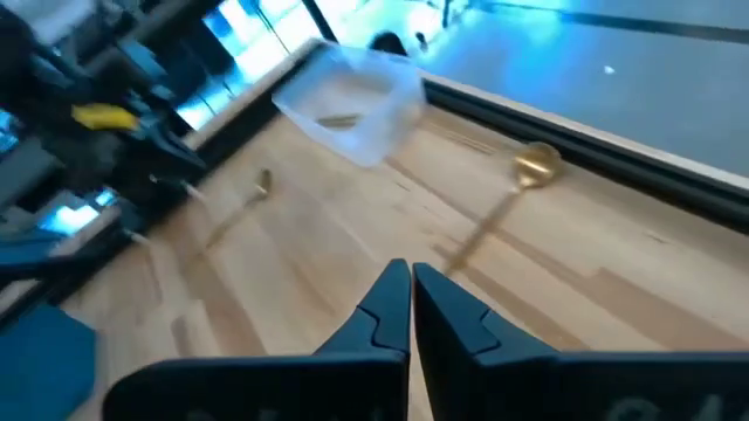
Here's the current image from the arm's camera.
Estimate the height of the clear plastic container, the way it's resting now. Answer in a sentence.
It's 6.1 cm tall.
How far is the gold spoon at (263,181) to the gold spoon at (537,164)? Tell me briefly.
approx 34.6 cm
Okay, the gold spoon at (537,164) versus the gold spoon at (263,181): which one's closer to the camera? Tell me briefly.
Should be the gold spoon at (537,164).
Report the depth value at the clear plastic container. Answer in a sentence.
The clear plastic container sits about 53.1 cm away.
